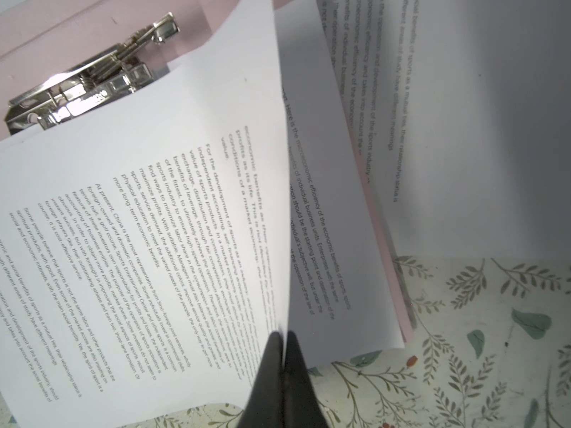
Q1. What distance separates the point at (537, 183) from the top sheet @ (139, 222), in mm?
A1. It comes to 257 mm.

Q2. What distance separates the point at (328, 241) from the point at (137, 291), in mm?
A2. It comes to 139 mm.

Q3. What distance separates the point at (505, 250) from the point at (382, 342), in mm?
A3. It comes to 102 mm.

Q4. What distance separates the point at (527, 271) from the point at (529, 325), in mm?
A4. It comes to 40 mm.

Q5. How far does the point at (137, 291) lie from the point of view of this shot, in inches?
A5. The depth is 6.7 in.

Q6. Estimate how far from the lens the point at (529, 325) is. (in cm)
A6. That's 17.5 cm.

